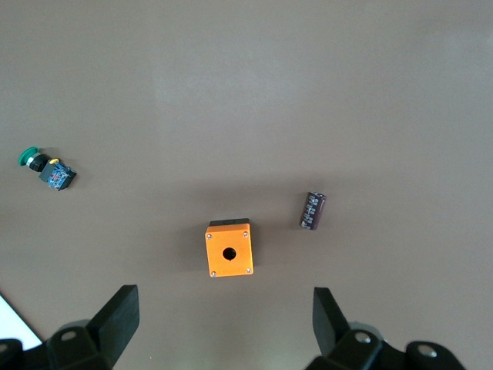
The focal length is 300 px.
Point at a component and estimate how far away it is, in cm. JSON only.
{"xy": [228, 242], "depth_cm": 48.0}
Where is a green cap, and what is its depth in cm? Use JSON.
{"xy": [29, 152], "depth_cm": 48.3}
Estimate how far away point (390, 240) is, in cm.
54.5
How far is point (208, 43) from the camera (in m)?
0.475
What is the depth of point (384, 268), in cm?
55.6
